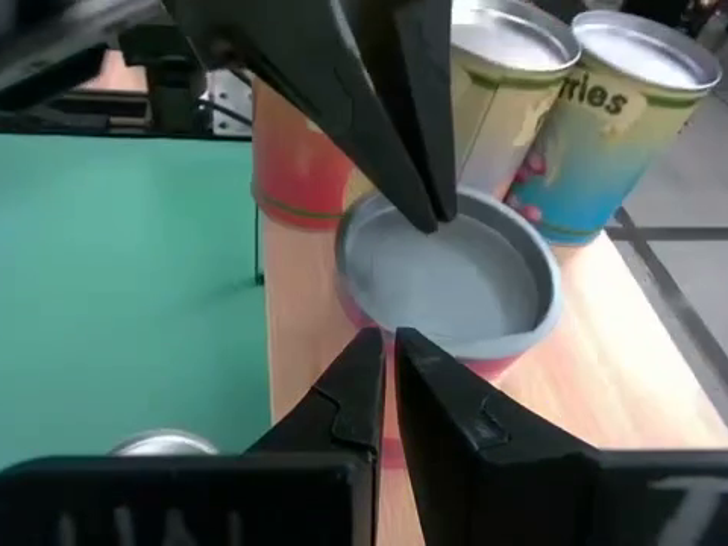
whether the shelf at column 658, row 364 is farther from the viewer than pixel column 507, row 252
Yes

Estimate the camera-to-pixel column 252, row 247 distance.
16.7 inches

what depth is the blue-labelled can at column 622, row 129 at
8.5 inches

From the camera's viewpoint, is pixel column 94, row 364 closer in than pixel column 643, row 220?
Yes

